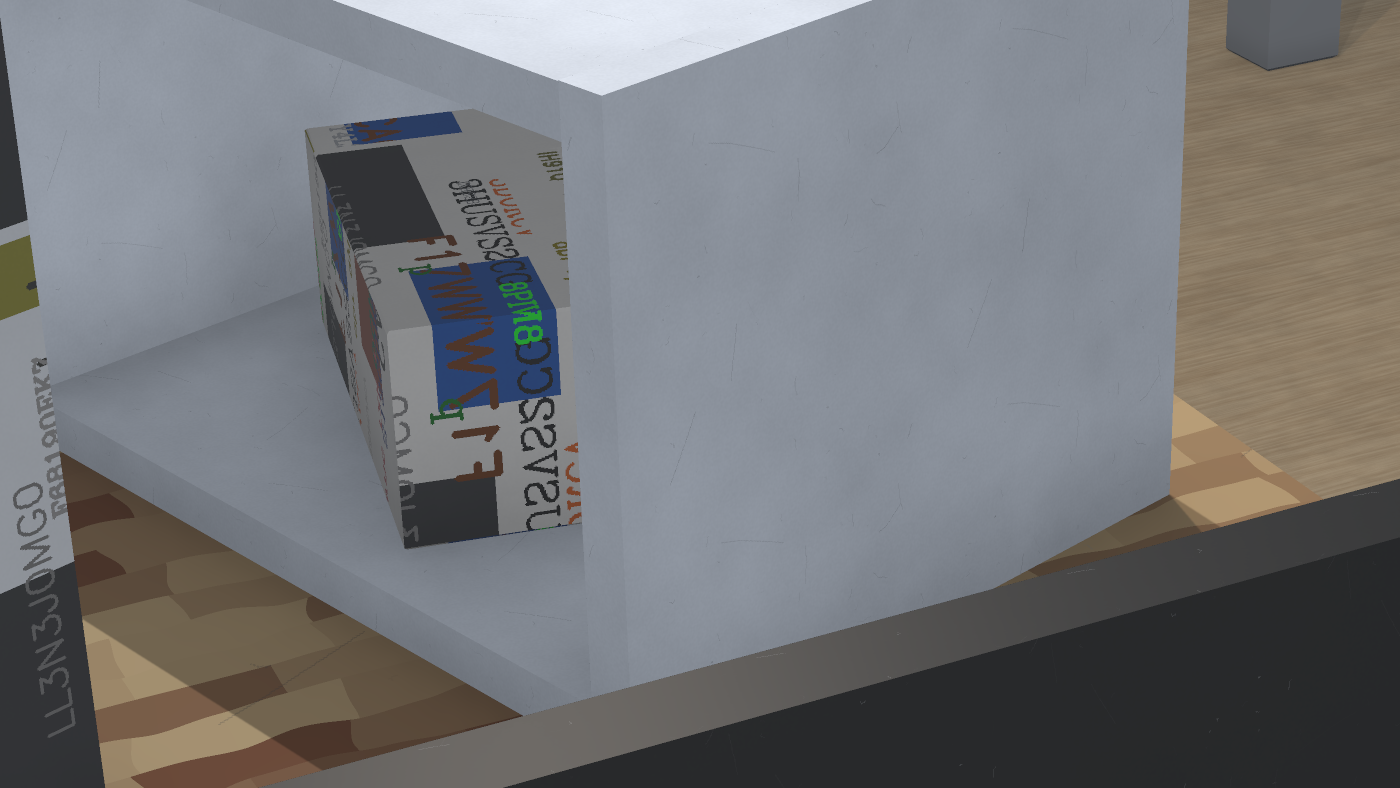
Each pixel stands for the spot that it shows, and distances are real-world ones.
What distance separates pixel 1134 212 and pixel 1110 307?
2.6 centimetres

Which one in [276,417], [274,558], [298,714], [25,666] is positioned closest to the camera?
[25,666]

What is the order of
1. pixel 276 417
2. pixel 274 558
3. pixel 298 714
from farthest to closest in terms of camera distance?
pixel 276 417, pixel 274 558, pixel 298 714

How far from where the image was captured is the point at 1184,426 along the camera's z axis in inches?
36.07

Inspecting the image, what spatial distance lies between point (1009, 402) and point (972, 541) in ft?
0.13

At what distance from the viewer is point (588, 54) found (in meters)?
0.70

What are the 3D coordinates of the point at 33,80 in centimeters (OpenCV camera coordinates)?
(-19.1, -9.0, 89.5)

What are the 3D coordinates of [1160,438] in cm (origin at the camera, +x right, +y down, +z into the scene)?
(12.8, 1.2, 86.7)

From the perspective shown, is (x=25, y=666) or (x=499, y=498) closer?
(x=25, y=666)

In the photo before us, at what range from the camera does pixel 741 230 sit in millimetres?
722

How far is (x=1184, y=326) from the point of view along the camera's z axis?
294.8 cm

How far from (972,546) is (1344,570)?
0.723ft

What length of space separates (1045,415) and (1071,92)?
0.09 metres

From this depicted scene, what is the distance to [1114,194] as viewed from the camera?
0.82m

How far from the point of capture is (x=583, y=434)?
724 mm

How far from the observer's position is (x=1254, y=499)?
2.869 feet

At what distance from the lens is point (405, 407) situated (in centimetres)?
81.5

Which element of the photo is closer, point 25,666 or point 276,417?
point 25,666

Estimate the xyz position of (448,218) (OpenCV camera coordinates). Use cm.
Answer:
(-7.0, -4.9, 87.1)

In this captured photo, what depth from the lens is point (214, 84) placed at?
3.082ft

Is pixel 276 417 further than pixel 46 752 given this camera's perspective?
Yes

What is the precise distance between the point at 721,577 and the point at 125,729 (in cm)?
15.7

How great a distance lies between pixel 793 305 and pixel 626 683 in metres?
0.10
